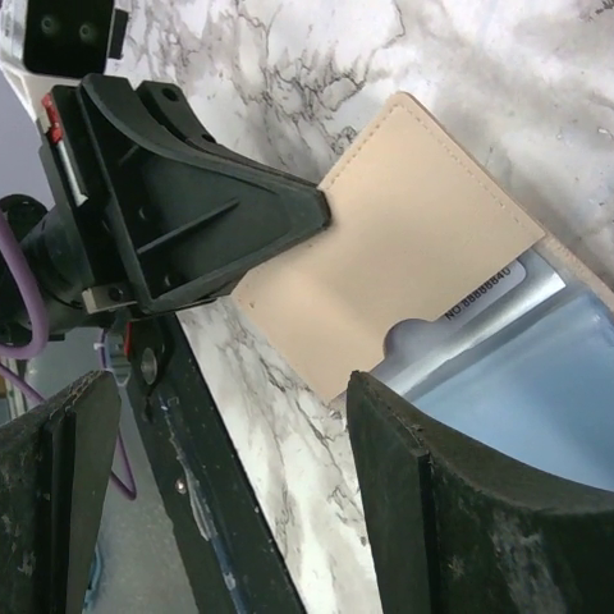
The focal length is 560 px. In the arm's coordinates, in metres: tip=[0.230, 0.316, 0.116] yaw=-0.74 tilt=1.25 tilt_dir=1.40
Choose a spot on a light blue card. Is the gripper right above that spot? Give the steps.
Light blue card: at (549, 397)
Where the gripper would land: (423, 371)
Offset right in the picture ~ 0.030 m
Offset up in the picture ~ -0.008 m
Picture right, in the arm's axes = (cos(yaw), sin(yaw)) = (cos(-0.74), sin(-0.74)) = (0.738, -0.674)
Picture up, in the arm's axes = (-sin(yaw), cos(yaw)) = (0.674, 0.738)
Move = offset right * picture right + offset up * picture up = 0.030 * (0.738, -0.674) + (-0.008) * (0.674, 0.738) = (0.017, -0.026) m
Goal = tip + move = (0.230, 0.316) + (0.017, -0.026) = (0.247, 0.290) m
Distance to move = sqrt(0.017**2 + (-0.026)**2) = 0.031 m
Lined up (within 0.02 m)? 0.031 >= 0.02, so no
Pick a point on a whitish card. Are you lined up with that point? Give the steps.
Whitish card: at (488, 297)
Where the gripper would land: (423, 371)
Offset right in the picture ~ 0.026 m
Offset up in the picture ~ 0.024 m
Picture right, in the arm's axes = (cos(yaw), sin(yaw)) = (cos(-0.74), sin(-0.74)) = (0.738, -0.674)
Picture up, in the arm's axes = (-sin(yaw), cos(yaw)) = (0.674, 0.738)
Move = offset right * picture right + offset up * picture up = 0.026 * (0.738, -0.674) + 0.024 * (0.674, 0.738) = (0.035, 0.000) m
Goal = tip + move = (0.230, 0.316) + (0.035, 0.000) = (0.265, 0.316) m
Distance to move = sqrt(0.035**2 + 0.000**2) = 0.035 m
Lined up (within 0.02 m)? 0.035 >= 0.02, so no
